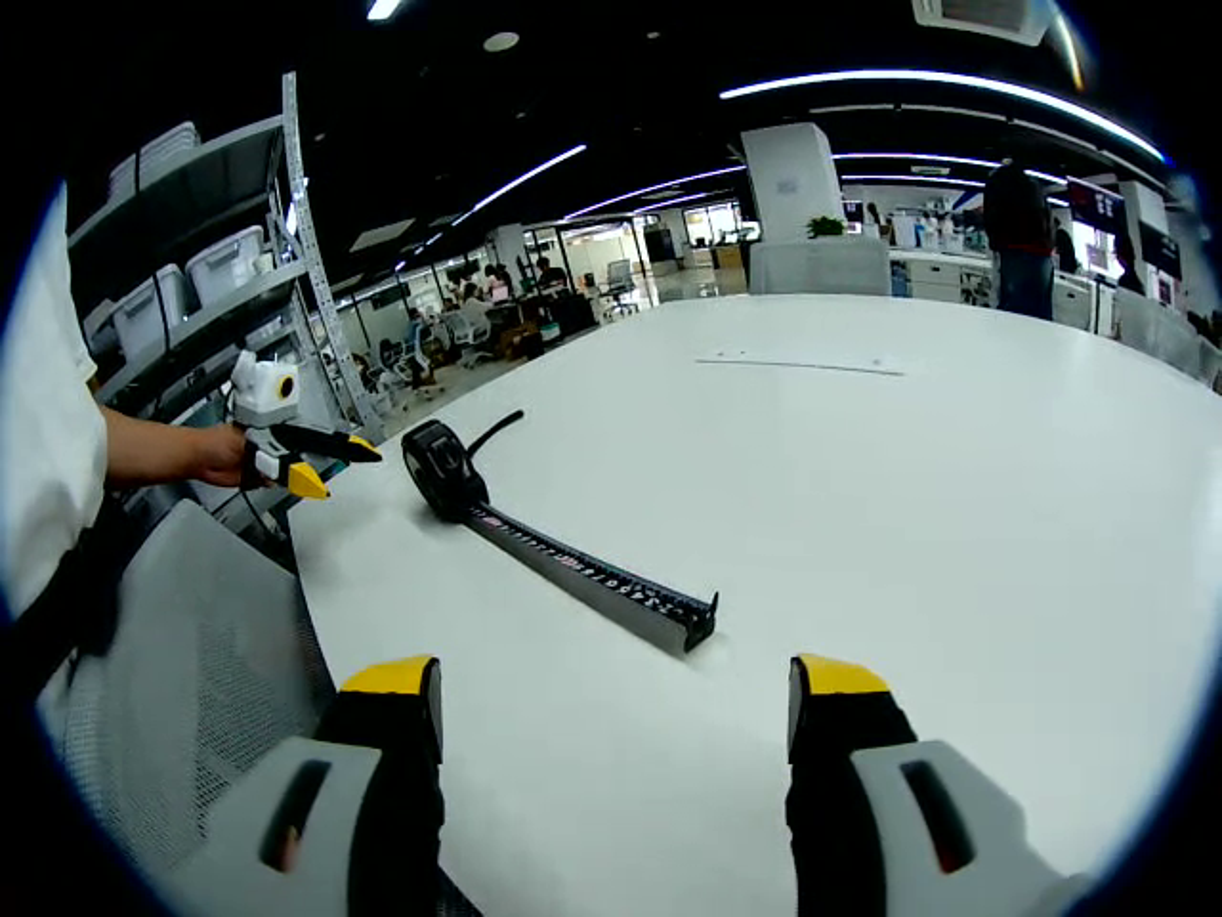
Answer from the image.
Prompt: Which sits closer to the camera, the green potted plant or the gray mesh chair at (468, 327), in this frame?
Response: The green potted plant.

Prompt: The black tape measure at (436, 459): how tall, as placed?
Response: 75 mm.

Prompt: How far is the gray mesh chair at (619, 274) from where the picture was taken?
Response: 5331 mm.

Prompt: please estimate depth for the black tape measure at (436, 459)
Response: 323 mm.

